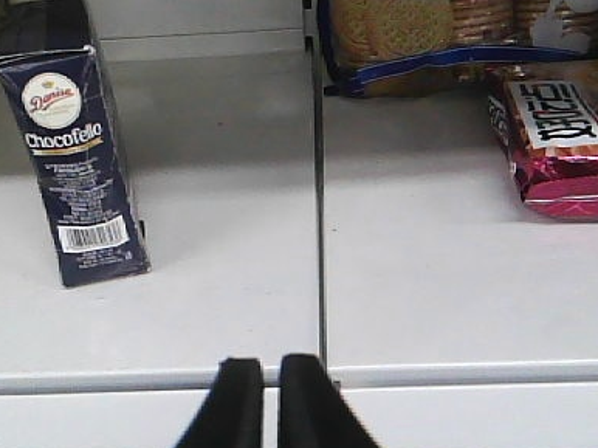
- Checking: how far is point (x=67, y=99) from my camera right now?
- Approximately 31.0 centimeters
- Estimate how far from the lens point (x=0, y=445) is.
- Approximately 32.5 centimeters
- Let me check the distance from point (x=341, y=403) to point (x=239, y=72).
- Approximately 49.3 centimeters
